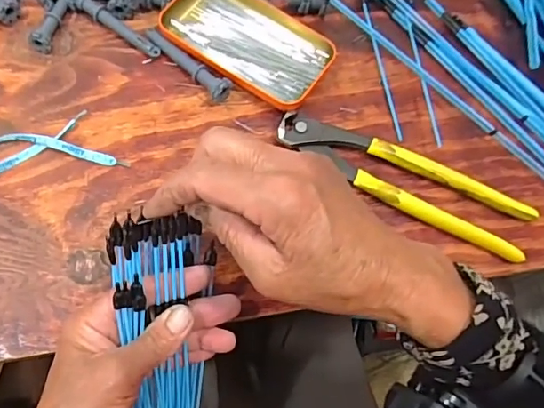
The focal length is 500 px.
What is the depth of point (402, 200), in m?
0.382
